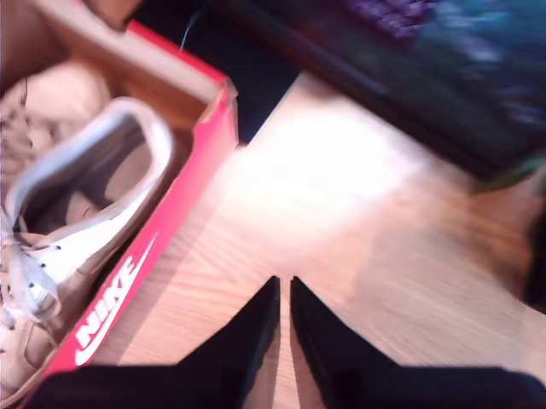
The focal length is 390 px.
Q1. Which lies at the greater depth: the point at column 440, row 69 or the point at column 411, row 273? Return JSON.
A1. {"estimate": "point at column 411, row 273"}

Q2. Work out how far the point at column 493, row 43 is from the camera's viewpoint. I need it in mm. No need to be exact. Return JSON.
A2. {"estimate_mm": 196}

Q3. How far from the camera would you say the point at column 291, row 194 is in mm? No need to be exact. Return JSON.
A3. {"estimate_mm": 374}

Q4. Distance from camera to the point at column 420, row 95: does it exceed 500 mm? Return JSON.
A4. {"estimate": false}

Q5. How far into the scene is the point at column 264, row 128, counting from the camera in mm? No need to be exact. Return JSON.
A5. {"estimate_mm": 388}

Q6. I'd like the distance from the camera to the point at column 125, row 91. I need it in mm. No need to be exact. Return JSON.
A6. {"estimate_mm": 374}

